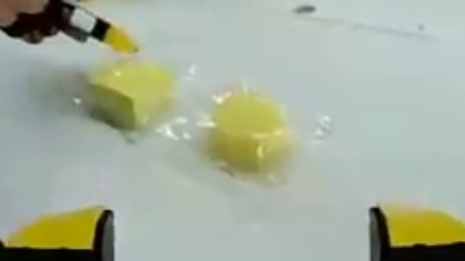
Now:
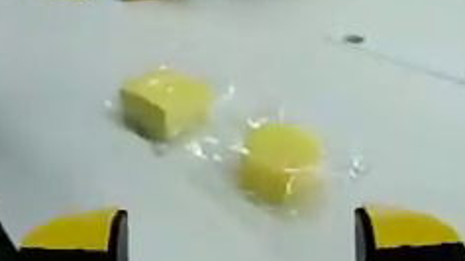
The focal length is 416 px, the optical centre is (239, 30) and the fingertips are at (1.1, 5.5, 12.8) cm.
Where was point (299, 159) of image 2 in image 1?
[266, 127]
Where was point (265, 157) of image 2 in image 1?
[233, 129]
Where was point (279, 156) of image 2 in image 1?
[247, 126]
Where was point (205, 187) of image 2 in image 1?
[179, 165]
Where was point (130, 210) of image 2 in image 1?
[114, 209]
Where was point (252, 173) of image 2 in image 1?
[222, 145]
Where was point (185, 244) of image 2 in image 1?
[168, 221]
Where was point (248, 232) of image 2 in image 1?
[226, 201]
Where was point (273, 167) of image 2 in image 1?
[242, 137]
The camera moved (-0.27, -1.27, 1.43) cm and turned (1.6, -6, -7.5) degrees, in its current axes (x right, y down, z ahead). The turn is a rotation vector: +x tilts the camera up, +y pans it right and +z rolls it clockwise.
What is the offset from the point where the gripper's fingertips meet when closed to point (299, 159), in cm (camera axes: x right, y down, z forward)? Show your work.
In image 1: (266, 127)
Lens distortion: too large to triangulate
Depth by eye ≈ 36.1 cm
Right of the camera ≈ 5.4 cm
Down from the camera ≈ 11.8 cm
Offset = (right, down, depth) - fingertips = (5.4, 11.8, 36.1) - (1.1, 5.5, 12.8) = (4.3, 6.3, 23.3) cm
Between the fingers? no
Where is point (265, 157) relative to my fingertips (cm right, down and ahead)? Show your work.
In image 1: (233, 129)
Lens distortion: too large to triangulate
Depth by eye ≈ 36.3 cm
Right of the camera ≈ 2.4 cm
Down from the camera ≈ 11.6 cm
Offset = (right, down, depth) - fingertips = (2.4, 11.6, 36.3) - (1.1, 5.5, 12.8) = (1.3, 6.1, 23.5) cm
Between the fingers? no
